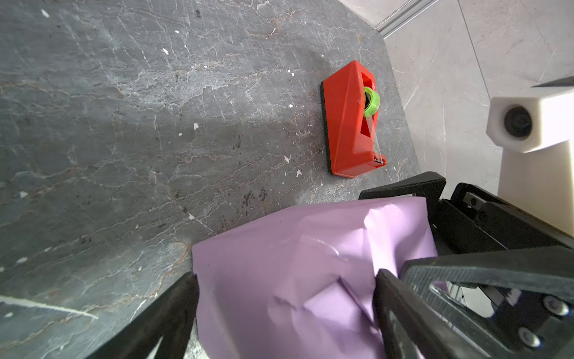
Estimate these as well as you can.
Q1. How far is the red tape dispenser located at (347, 124) from where the picture was taken?
A1. 28.8 centimeters.

Q2. In the hand cam, gripper up or down to aim squarely at the red tape dispenser located at (347, 124)?
A2. Up.

Q3. Find the left/right offset of the red tape dispenser located at (347, 124) relative to the tips of the gripper.
A3. 9.2 centimeters right.

